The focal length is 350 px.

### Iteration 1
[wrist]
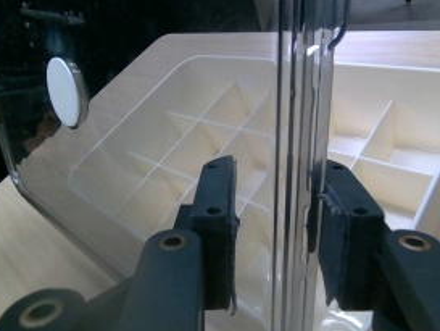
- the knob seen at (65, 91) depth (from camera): 8.6 inches.
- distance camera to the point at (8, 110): 11.0 inches.

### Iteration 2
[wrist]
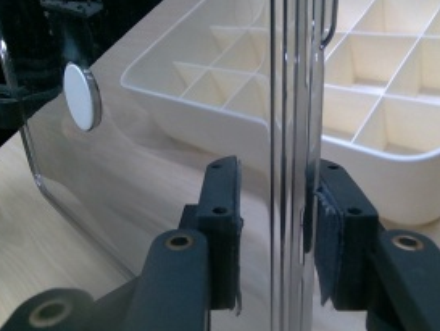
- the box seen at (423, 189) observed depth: 6.8 inches.
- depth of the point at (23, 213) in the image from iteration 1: 18.8 inches.
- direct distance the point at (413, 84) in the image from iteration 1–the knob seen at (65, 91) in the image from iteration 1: 9.2 inches.
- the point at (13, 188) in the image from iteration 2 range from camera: 17.9 inches.
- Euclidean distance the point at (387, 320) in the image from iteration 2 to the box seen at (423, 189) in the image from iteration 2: 5.1 inches.
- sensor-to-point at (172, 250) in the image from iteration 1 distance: 2.7 inches.
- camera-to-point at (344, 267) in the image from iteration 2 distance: 2.9 inches.
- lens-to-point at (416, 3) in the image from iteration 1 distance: 58.0 inches.
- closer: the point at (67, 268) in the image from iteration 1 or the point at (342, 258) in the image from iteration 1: The point at (342, 258) in the image from iteration 1.
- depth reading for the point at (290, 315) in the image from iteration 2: 3.6 inches.
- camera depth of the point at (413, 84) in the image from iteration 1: 9.5 inches.
